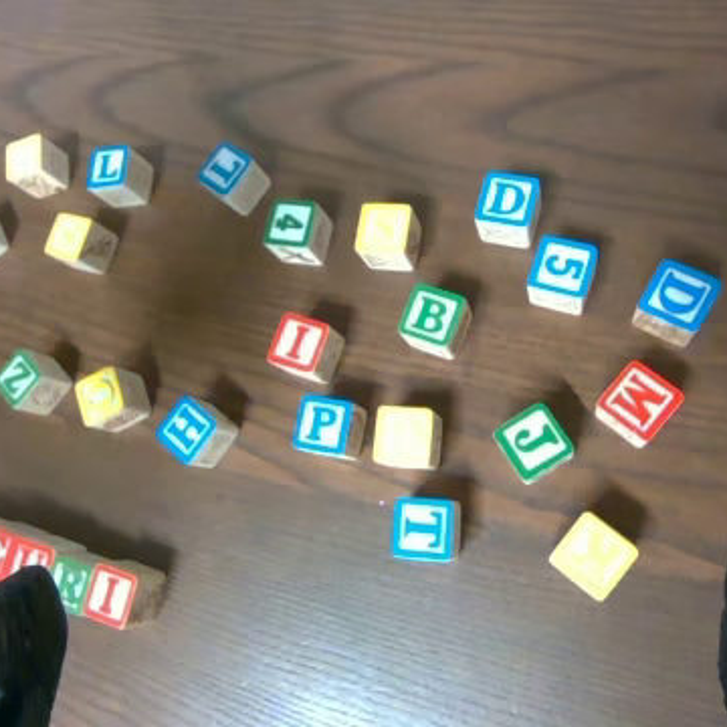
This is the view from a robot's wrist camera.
If this photo were flipped left-to-right, would the green block at (532, 441) appear to the right or left of the yellow block at (101, 402)?
Answer:
Left
If an object sitting exactly at the photo's centre swapped places with the yellow cube at (594, 554), which way would that object move, right or left?
Answer:
Right
If this shot were printed on clear film and looked at from the back, would the yellow block at (101, 402) appear on the left or right of the yellow cube at (594, 554)?
Answer:
Right
